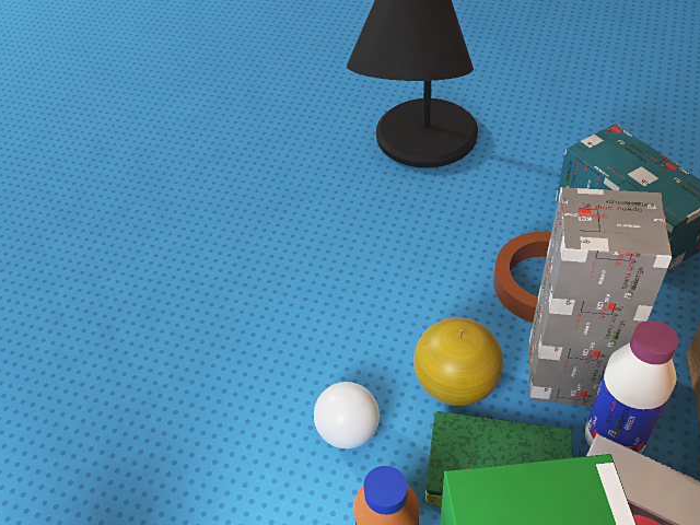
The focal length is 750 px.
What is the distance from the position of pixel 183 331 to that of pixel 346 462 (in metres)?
0.221

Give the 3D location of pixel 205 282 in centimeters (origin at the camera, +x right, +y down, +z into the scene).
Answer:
(-15.5, 2.2, 79.8)

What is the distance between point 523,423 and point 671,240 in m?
0.240

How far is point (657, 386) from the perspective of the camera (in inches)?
22.03

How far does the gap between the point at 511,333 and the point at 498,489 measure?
31.2cm

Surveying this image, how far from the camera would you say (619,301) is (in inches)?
22.23

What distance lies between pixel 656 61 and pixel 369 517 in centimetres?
76.4

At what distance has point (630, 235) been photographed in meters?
0.538

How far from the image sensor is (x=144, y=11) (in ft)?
3.893

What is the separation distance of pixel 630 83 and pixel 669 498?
58.6cm

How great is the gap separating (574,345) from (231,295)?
351mm

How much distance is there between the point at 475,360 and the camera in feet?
2.084

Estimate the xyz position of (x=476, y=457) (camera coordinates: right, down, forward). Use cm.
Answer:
(10.3, 16.0, 61.9)

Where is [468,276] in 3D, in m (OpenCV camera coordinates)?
(0.122, 0.014, 0.783)

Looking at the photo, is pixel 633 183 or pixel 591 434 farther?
pixel 633 183

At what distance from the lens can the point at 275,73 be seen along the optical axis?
1048 millimetres

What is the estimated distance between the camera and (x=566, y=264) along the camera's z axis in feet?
1.783

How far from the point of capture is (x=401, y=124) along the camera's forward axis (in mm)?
928

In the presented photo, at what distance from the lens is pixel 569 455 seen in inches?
24.28
